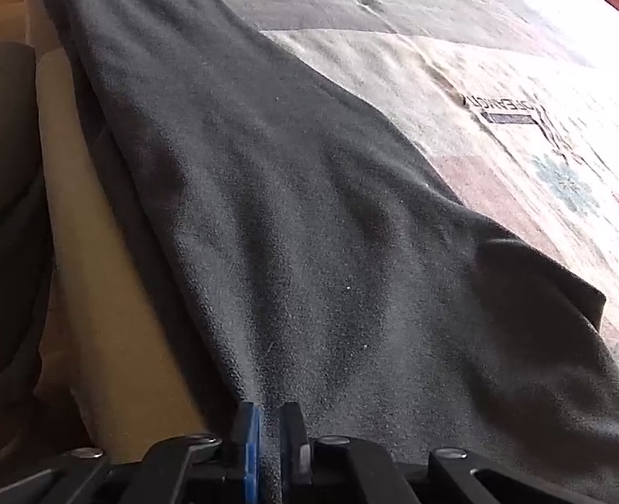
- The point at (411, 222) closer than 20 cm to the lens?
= no
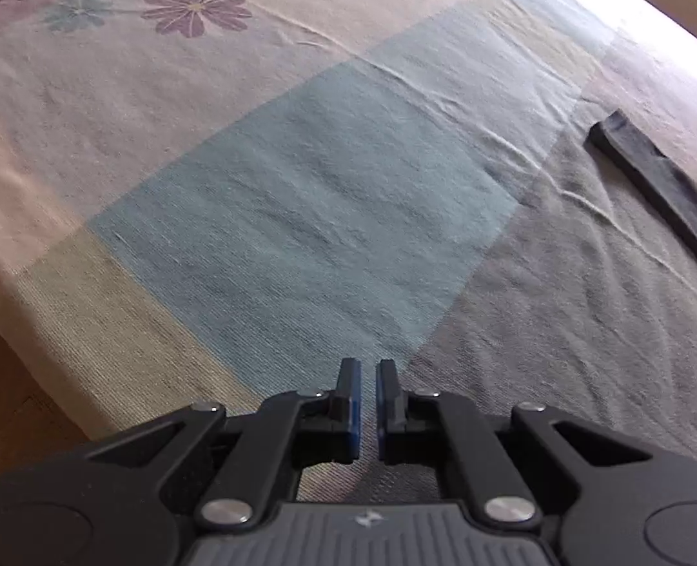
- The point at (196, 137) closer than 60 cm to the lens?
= yes
